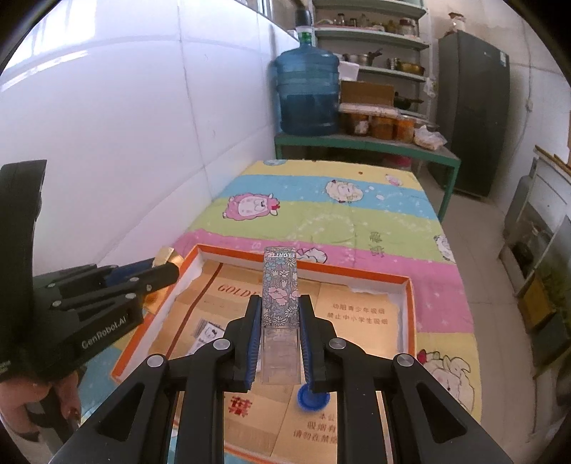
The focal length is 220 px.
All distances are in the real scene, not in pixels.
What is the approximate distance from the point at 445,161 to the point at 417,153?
13.6 centimetres

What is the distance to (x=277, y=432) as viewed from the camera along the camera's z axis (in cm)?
15.0

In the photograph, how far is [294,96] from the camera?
0.758 metres

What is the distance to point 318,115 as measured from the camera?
2.590ft

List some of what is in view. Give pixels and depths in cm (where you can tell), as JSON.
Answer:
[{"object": "flower-patterned lipstick tube", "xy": [280, 289], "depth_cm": 12.0}, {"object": "blue cap", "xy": [313, 396]}]

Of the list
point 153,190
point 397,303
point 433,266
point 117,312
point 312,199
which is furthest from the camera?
point 312,199

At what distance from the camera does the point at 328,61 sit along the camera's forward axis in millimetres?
620

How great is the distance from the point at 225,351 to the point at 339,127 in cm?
97.4

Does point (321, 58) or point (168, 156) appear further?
point (321, 58)

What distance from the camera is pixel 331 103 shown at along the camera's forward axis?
29.92 inches

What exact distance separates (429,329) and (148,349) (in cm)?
35.1

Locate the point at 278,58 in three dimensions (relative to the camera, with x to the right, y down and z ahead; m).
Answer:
(-0.014, -0.748, 0.653)

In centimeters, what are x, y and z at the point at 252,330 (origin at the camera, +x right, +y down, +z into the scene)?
(-1.2, 3.6, 8.6)

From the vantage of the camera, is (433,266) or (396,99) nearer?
(433,266)

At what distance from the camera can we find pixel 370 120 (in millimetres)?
769

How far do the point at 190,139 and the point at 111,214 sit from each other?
228 millimetres

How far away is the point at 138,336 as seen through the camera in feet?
0.675

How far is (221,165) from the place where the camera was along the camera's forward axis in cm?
51.4
